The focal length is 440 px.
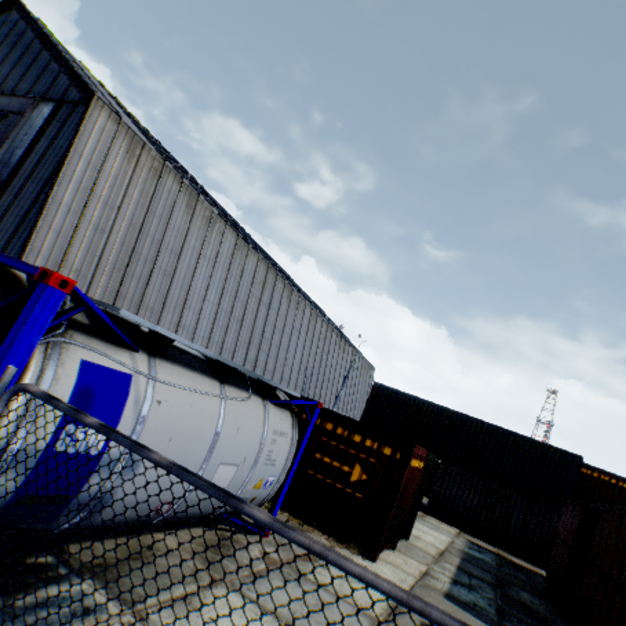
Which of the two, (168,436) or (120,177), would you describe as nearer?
(168,436)

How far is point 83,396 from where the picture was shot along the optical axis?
487cm

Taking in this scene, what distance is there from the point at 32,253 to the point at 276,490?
13965 mm

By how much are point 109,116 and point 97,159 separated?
210 cm

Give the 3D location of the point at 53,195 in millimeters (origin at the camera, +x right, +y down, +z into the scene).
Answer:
(-9935, -4522, 18004)

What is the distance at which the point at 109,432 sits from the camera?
2.88 meters

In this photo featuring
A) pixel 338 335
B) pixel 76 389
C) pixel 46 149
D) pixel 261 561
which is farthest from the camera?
pixel 338 335

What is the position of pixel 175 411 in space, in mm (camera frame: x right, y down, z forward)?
(-1833, 1346, 6154)

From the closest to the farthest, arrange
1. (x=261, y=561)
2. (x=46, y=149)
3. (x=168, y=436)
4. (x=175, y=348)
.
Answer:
(x=168, y=436)
(x=175, y=348)
(x=261, y=561)
(x=46, y=149)

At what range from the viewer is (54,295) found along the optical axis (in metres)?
4.25

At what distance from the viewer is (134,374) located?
18.1 feet

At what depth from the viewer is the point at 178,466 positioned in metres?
2.62

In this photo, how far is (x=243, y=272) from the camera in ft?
98.6

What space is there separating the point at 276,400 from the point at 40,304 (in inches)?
213

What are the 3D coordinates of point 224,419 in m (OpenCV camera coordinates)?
(-1.39, 1.71, 7.17)

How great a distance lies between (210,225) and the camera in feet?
87.5

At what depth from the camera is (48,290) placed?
13.8ft

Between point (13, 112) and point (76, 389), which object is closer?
point (76, 389)

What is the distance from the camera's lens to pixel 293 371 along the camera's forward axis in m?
37.8

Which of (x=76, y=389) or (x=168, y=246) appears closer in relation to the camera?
(x=76, y=389)

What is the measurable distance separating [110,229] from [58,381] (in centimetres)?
1779

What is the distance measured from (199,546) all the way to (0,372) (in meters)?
4.99

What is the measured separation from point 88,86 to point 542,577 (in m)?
29.6
